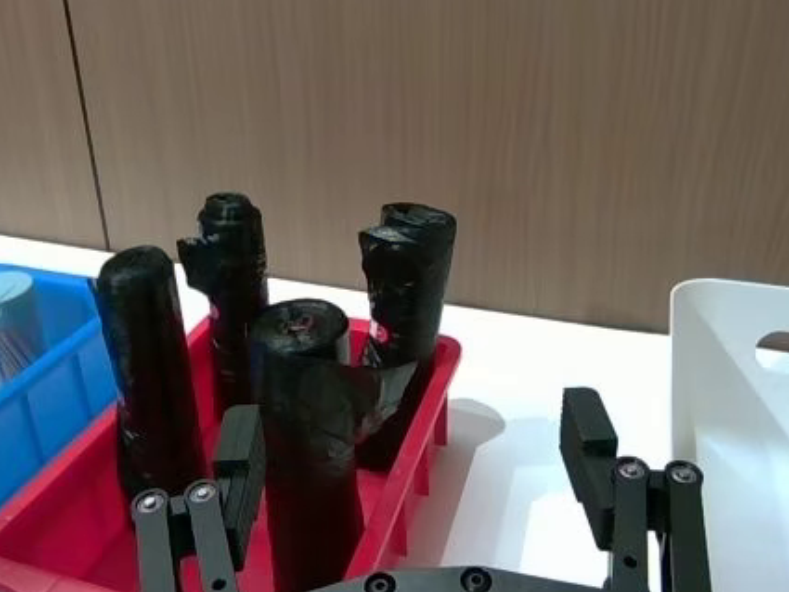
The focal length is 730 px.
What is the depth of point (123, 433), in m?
0.387
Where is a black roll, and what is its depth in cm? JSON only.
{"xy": [136, 299], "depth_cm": 36.2}
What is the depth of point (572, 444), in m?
0.150
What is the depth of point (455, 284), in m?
0.654
